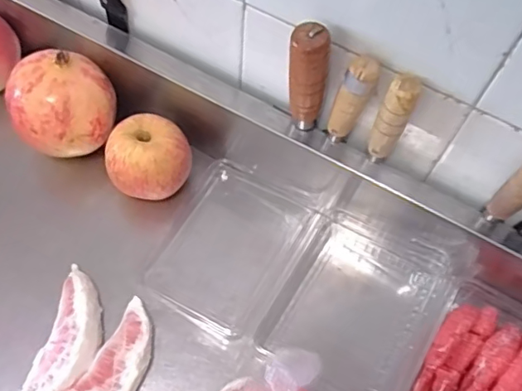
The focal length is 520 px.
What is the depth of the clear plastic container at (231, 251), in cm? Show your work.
Endpoints: (269, 186), (188, 319)
Physical span ≈ 15.9 cm
Span in pixels = √((269 − 188)² + (319 − 186)²) = 156 px
Depth = focal length × physical span / span in pixels = 520 × 15.9 / 156 = 53.0 cm
